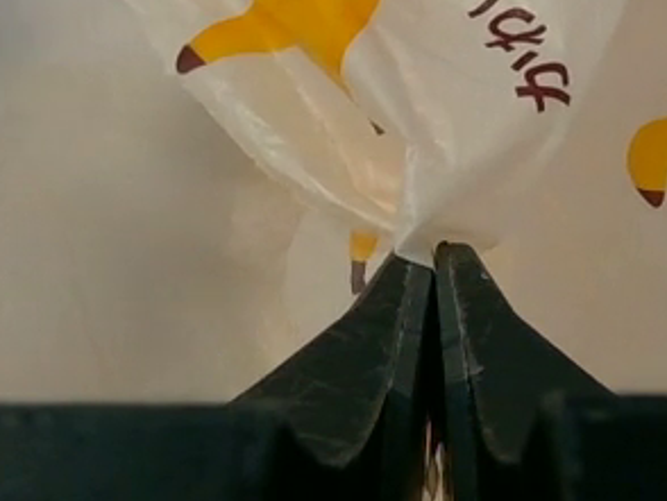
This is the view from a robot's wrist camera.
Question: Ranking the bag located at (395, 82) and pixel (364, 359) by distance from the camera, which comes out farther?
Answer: My answer is the bag located at (395, 82).

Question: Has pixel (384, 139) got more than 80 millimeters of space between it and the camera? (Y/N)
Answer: Y.

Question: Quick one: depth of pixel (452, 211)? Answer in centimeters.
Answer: It's roughly 13.2 centimeters from the lens.

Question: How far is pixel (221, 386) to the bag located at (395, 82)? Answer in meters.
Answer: 0.226 meters

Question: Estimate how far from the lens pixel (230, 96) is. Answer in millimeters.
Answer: Somewhere near 158 millimeters.

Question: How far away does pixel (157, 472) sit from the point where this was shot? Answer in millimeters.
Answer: Around 34 millimeters.

